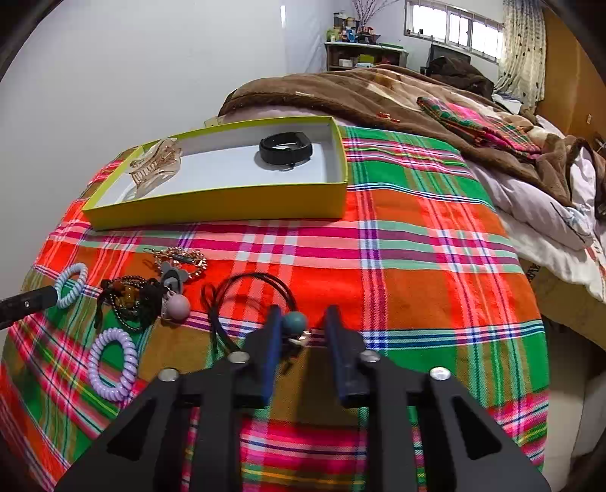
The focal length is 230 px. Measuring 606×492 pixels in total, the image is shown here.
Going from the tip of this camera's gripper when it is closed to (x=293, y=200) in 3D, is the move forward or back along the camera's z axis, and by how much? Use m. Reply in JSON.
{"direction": "forward", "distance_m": 0.031}

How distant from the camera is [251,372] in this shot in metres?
0.07

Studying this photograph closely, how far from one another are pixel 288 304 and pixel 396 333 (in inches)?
2.49

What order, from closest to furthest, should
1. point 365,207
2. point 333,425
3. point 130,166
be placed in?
1. point 333,425
2. point 365,207
3. point 130,166

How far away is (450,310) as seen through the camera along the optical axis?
4.64 inches

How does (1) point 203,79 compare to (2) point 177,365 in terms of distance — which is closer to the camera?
(2) point 177,365

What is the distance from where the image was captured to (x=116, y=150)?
647 millimetres

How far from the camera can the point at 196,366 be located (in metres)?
0.11

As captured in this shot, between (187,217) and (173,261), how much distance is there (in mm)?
42

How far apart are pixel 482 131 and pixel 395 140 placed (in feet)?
1.04

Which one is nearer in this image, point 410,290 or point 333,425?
point 333,425

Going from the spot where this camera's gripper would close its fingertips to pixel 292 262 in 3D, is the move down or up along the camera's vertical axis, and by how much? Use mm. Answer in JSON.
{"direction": "up", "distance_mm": 31}

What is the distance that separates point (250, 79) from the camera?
43.13 inches

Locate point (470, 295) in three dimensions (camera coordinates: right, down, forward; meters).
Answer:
(0.112, 0.027, 0.122)

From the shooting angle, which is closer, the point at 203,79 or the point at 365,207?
the point at 365,207

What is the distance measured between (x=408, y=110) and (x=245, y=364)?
2.036 feet

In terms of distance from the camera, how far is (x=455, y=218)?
0.554 feet

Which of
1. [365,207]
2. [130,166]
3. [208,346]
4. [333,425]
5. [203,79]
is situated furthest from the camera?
[203,79]

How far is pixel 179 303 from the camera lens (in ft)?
0.40

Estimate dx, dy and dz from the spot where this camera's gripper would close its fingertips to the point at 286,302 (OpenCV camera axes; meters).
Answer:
(-0.009, -0.009, 0.003)

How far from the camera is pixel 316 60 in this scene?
4.997 ft

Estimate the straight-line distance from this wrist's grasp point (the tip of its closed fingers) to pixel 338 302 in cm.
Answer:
2.2

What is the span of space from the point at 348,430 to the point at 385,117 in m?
0.52

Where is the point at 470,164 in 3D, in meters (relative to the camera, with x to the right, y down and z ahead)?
(0.321, -0.170, 0.330)

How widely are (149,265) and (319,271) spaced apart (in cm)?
13.1

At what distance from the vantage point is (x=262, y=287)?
0.14 metres

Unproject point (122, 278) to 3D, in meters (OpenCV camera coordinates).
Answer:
(-0.135, 0.019, 0.138)
